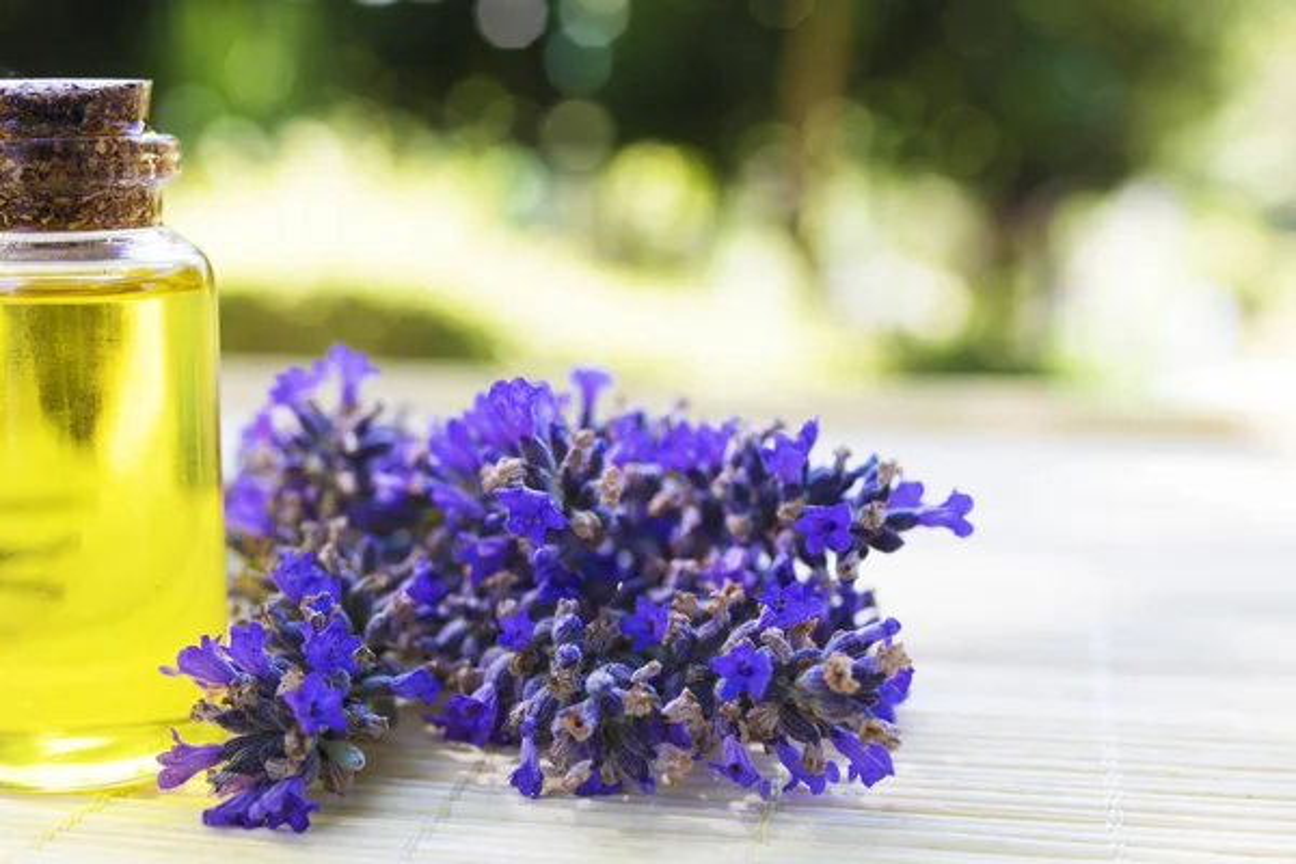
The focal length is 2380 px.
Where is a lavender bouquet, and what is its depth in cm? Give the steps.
Pixel: (547, 599)
Opposite edges: (165, 670), (968, 528)
Apparent size = √((968 - 165)² + (670 - 528)²) = 815 px
Physical size ≈ 8.2 cm
Distance = focal length · physical size / apparent size = 2380 · 8.2 / 815 = 23.9 cm
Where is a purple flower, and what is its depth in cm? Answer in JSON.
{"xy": [513, 413], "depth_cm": 23.9}
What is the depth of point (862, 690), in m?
0.22
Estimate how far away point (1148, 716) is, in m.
0.27
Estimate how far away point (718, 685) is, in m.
0.23
